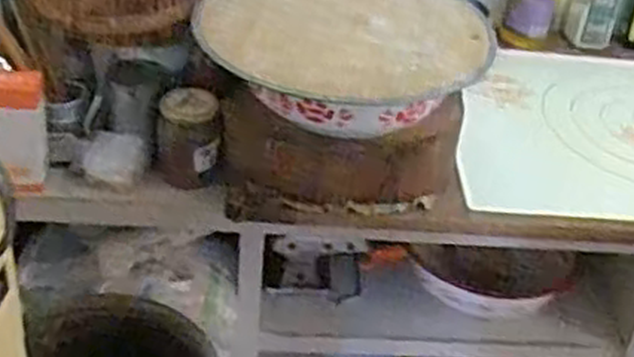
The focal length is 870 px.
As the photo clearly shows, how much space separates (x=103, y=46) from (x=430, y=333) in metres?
0.853

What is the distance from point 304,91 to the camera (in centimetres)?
108.5

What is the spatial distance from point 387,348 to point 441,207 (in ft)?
1.932

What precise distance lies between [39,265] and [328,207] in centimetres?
45.3

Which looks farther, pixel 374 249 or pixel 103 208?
pixel 374 249

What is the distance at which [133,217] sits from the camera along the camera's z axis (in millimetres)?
1355

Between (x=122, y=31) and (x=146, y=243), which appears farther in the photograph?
(x=146, y=243)

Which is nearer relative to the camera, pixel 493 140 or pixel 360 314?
pixel 493 140

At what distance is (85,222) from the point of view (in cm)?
131.7

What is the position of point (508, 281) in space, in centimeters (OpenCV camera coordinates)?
(35.5, 19.2, 160.6)

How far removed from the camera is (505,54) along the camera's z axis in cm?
161.5

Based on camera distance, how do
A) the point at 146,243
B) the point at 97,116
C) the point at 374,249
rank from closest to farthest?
the point at 97,116 < the point at 146,243 < the point at 374,249

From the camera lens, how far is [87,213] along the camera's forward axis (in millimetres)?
1307

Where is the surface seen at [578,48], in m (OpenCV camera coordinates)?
(0.522, -0.260, 1.698)

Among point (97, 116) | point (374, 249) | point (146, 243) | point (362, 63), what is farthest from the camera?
point (374, 249)

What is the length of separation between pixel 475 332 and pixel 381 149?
651mm

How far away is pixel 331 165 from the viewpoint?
1166 mm

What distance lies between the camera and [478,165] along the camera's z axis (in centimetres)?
130.9

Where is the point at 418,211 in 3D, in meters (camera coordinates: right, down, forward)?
(0.144, 0.047, 1.219)

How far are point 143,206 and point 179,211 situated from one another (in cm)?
6.5

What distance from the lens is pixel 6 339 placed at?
0.758 m

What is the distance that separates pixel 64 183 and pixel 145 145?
14.3 centimetres

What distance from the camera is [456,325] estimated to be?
1.683 meters
